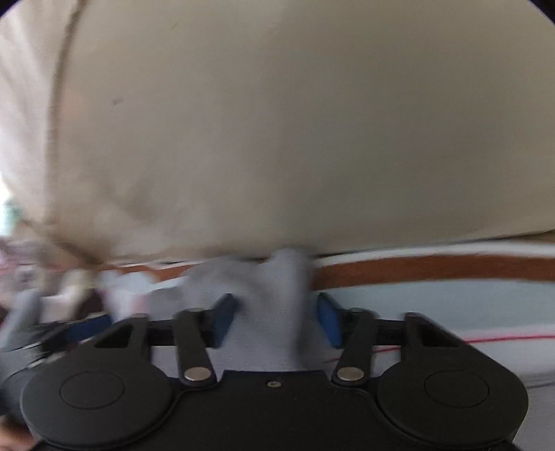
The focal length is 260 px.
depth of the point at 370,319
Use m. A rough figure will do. about 0.09 m
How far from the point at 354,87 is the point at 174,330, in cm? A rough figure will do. about 13 cm
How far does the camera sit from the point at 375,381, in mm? about 55 mm
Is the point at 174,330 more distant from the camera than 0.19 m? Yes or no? no
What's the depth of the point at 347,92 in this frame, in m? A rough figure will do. about 0.11 m
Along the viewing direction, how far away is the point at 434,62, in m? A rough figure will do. about 0.08 m
